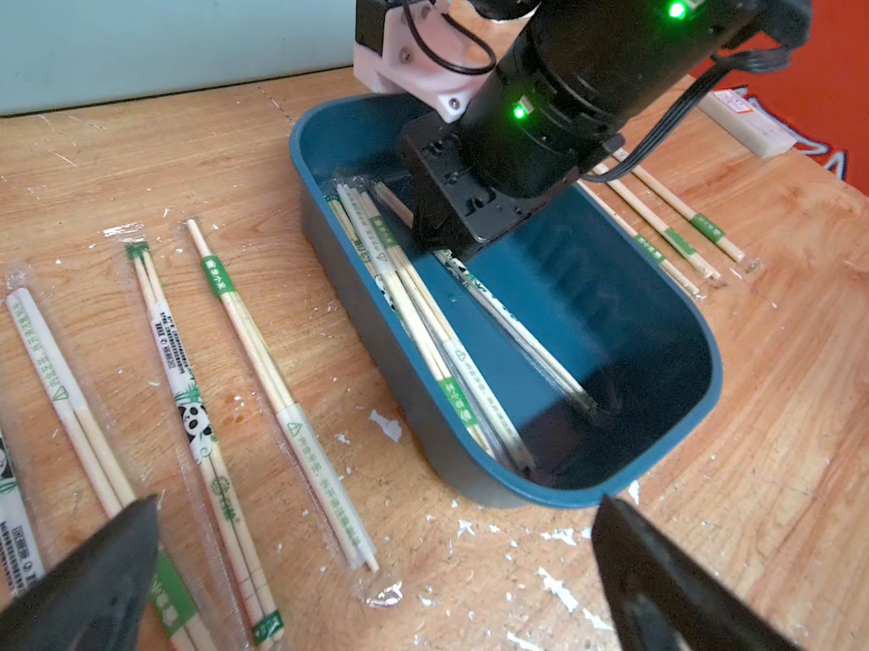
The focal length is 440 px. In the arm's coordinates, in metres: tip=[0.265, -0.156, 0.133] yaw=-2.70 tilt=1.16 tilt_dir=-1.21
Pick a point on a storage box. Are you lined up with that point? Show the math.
Storage box: pixel (73, 0)
Spot straight below the gripper: (319, 584)
Gap right in the image ~ -0.174 m
Gap up in the image ~ 0.261 m
Image right, in the arm's axes = (cos(yaw), sin(yaw)) = (cos(-2.70), sin(-2.70)) = (-0.904, -0.427)
Image up, in the arm's axes = (-sin(yaw), cos(yaw)) = (0.427, -0.904)
Move = gap right * image right + gap up * image up = -0.174 * (-0.904, -0.427) + 0.261 * (0.427, -0.904) = (0.269, -0.162) m
New position = tip + move = (0.265, -0.156) + (0.269, -0.162) = (0.534, -0.318) m
Distance to move = sqrt(0.269**2 + (-0.162)**2) = 0.314 m
Lined up (within 0.02 m)? 0.314 >= 0.02, so no
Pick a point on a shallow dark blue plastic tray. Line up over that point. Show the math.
Shallow dark blue plastic tray: pixel (595, 299)
Spot straight below the gripper: (319, 584)
Gap right in the image ~ 0.163 m
Gap up in the image ~ 0.143 m
Image right, in the arm's axes = (cos(yaw), sin(yaw)) = (cos(-2.70), sin(-2.70)) = (-0.904, -0.427)
Image up, in the arm's axes = (-sin(yaw), cos(yaw)) = (0.427, -0.904)
Move = gap right * image right + gap up * image up = 0.163 * (-0.904, -0.427) + 0.143 * (0.427, -0.904) = (-0.086, -0.199) m
New position = tip + move = (0.265, -0.156) + (-0.086, -0.199) = (0.179, -0.355) m
Distance to move = sqrt((-0.086)**2 + (-0.199)**2) = 0.217 m
Lined up already (within 0.02 m)? 0.217 >= 0.02, so no
